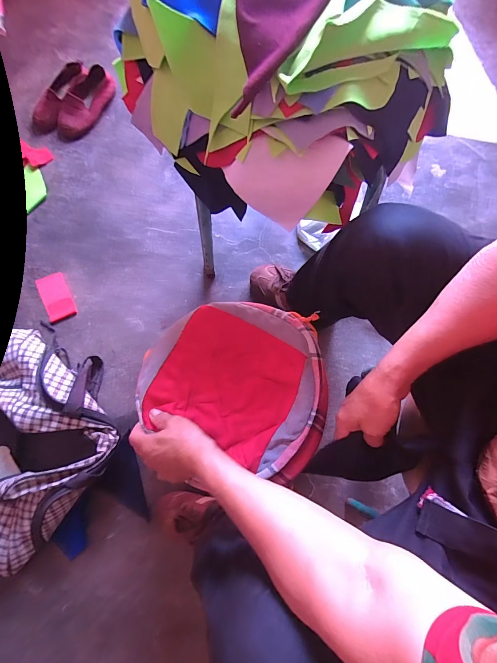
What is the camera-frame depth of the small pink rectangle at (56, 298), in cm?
78.1
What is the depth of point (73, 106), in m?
0.859
